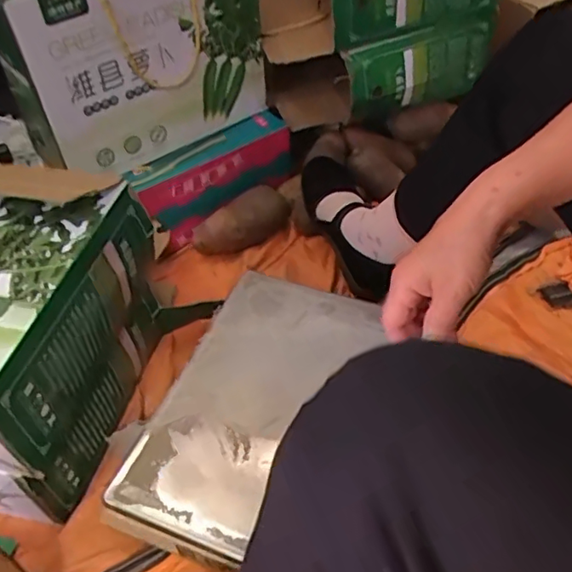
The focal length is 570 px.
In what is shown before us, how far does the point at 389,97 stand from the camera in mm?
921

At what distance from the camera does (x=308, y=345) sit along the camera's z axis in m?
0.658

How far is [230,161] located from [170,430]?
0.462m

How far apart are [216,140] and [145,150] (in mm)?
118

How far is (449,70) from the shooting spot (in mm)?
914

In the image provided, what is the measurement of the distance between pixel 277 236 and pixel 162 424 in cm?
43.0

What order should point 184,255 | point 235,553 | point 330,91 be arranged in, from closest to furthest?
1. point 235,553
2. point 184,255
3. point 330,91

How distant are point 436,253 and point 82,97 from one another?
0.553 meters

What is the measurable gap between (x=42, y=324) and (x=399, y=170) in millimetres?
651

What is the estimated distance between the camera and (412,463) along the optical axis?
0.215 meters

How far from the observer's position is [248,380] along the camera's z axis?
62.2cm

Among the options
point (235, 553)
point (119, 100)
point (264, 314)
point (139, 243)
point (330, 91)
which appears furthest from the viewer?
point (330, 91)

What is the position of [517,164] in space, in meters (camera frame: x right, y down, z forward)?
(0.168, -0.088, 0.416)

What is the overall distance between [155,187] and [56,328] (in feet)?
1.203

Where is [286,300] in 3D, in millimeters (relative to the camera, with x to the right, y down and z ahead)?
(1, 18, 714)

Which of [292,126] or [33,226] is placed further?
[292,126]

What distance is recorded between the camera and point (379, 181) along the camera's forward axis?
950 millimetres

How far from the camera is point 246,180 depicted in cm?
93.1

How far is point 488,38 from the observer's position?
88.4 centimetres

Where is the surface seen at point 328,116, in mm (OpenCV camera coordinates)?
(72, -291, 977)

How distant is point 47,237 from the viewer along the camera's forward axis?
541mm

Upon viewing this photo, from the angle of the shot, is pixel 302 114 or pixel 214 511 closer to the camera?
pixel 214 511

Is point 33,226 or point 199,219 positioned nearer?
point 33,226
